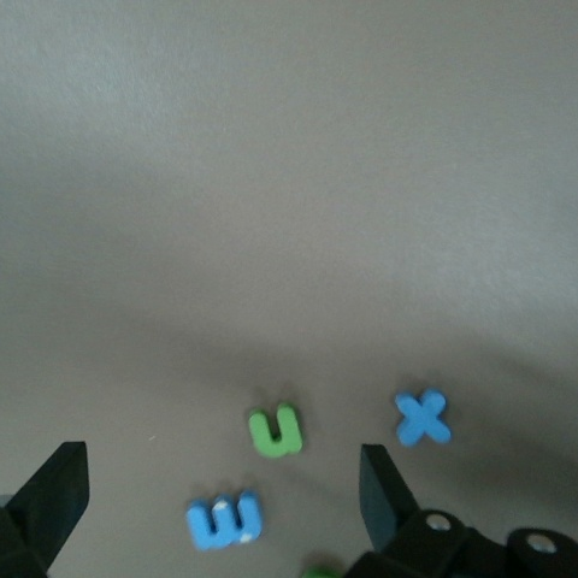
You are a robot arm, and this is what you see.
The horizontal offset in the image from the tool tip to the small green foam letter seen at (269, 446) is 0.7 inches right.
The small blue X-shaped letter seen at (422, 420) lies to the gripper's right.
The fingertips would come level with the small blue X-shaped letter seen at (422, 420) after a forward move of 2.3 inches.
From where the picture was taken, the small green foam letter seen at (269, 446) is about 9.1 inches away.
